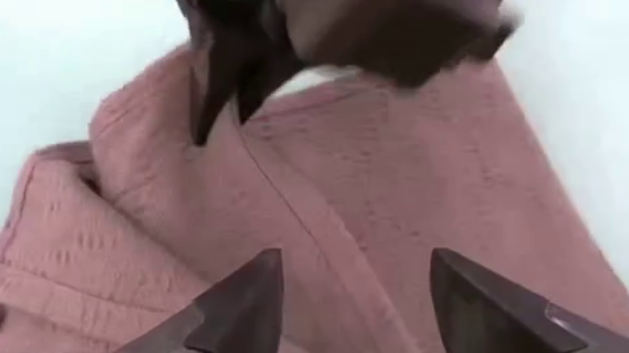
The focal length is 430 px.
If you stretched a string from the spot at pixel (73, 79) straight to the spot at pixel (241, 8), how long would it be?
~19.5 cm
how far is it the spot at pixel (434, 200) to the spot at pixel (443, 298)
~16.2 cm
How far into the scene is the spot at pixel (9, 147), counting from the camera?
~25.9 cm
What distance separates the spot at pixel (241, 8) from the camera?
~14.8 cm
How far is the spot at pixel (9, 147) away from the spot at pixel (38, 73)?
~5.9 cm
